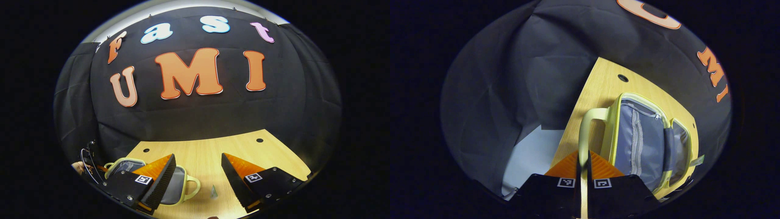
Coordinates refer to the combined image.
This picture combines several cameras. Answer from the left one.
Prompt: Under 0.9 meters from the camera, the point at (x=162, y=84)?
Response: Yes

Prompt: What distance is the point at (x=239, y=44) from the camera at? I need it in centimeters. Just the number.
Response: 39.1

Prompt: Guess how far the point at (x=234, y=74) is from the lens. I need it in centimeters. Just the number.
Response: 48.0

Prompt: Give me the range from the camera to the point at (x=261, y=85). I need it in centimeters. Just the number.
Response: 50.0

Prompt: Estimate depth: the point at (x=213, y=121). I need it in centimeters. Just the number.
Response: 61.9

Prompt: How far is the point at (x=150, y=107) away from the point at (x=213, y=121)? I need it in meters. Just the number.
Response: 0.416

